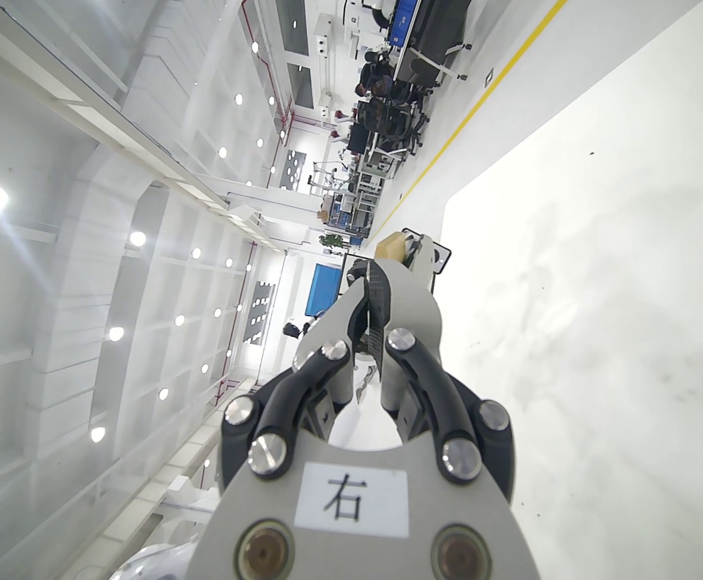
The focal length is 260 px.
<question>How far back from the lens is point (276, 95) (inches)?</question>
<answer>250.0 inches</answer>
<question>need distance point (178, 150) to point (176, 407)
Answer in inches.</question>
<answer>185.8 inches</answer>
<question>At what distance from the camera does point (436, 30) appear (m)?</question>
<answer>2.430 meters</answer>
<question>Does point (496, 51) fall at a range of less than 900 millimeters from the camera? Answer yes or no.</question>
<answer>no</answer>
